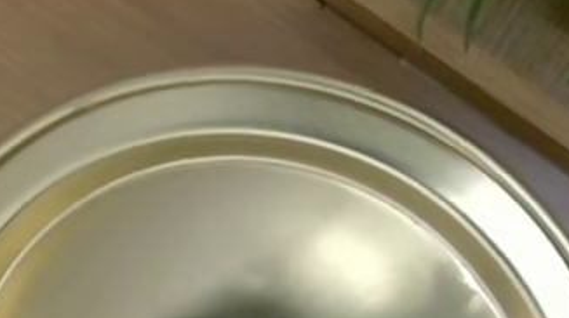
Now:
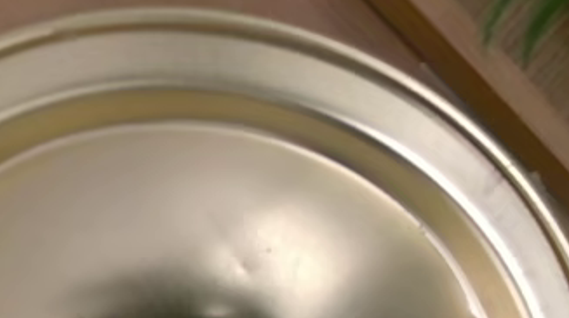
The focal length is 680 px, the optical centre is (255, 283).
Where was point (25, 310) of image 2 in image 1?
out of view
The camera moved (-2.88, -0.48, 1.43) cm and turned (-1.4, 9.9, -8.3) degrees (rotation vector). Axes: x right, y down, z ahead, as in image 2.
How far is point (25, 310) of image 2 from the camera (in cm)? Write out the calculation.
Match in image 1: out of view, so can't triangulate
Depth by eye ≈ 12.9 cm
